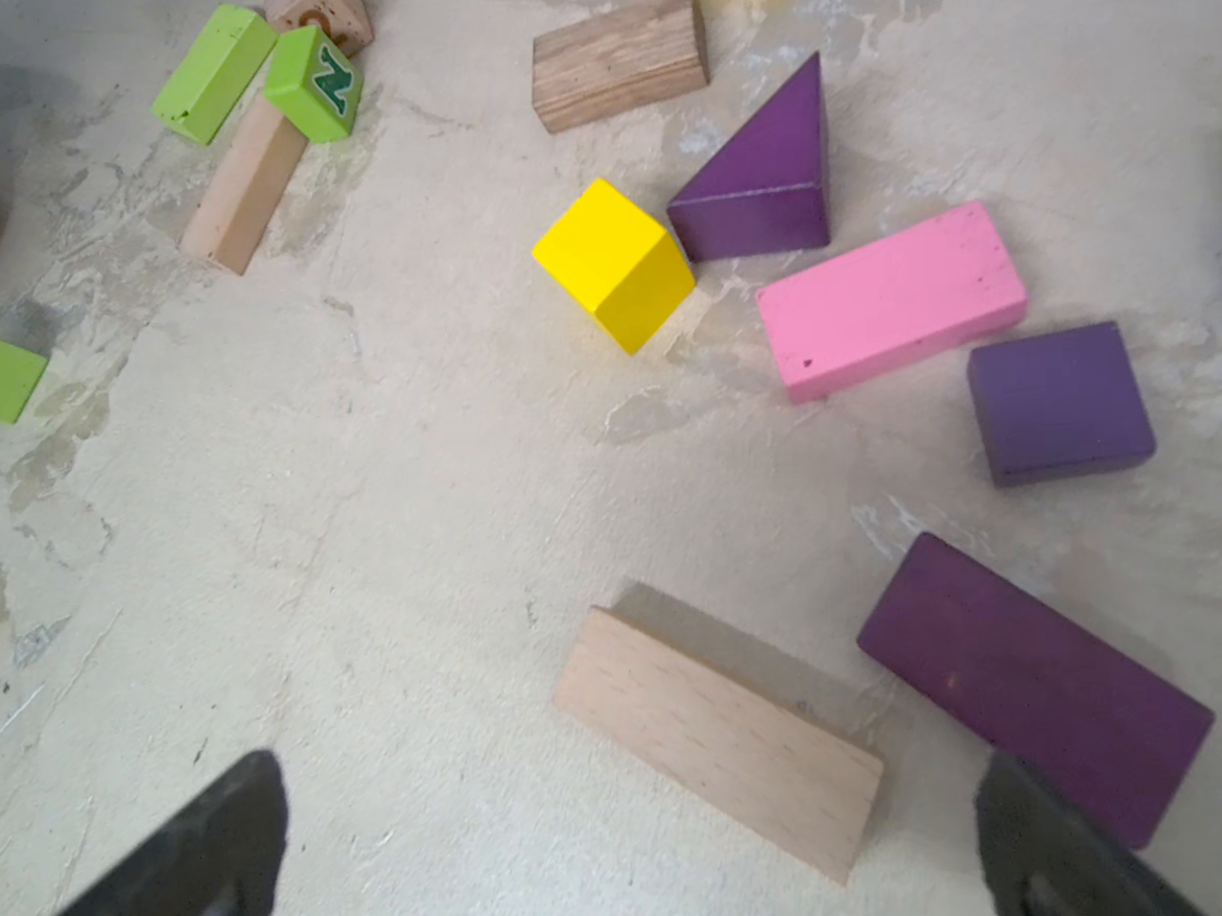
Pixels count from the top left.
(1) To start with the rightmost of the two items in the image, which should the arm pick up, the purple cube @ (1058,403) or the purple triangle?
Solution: the purple cube
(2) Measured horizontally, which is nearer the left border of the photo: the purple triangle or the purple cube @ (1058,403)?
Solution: the purple triangle
